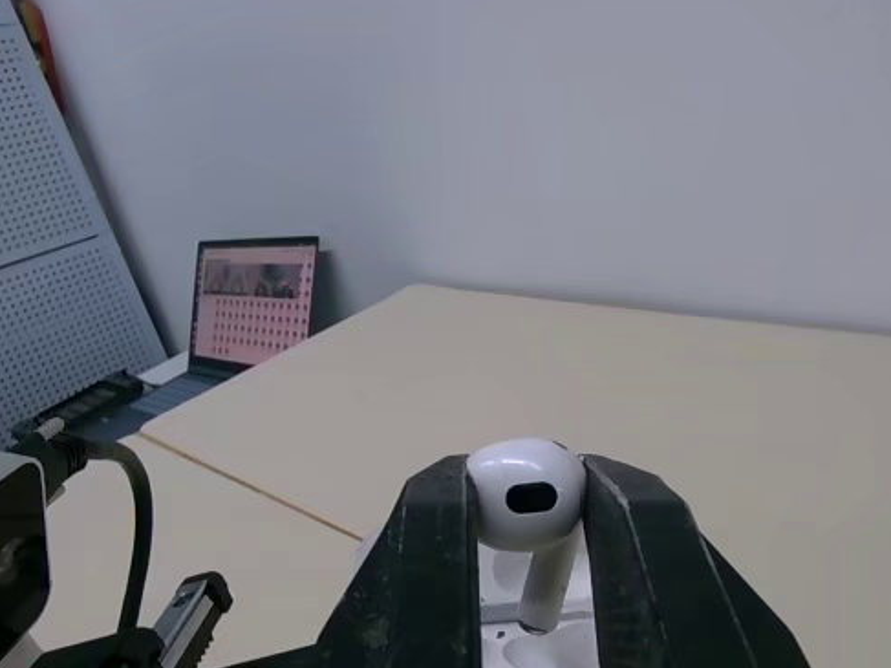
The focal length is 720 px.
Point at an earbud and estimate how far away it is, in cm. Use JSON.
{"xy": [527, 478], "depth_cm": 9.3}
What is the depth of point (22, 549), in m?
0.14
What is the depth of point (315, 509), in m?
0.51
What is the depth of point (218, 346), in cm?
107.2
